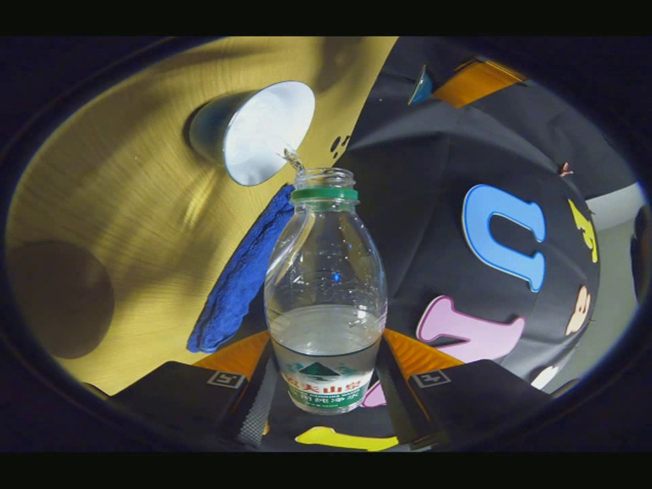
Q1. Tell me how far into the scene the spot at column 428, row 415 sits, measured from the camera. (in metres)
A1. 0.047 metres.

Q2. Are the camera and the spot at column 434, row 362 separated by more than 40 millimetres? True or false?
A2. True.

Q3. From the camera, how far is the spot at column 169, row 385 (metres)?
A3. 0.053 metres.

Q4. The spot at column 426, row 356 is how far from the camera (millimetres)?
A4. 94 millimetres.

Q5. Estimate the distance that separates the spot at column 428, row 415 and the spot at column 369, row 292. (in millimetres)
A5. 68 millimetres.

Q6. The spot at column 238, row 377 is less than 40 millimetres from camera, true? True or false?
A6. False.

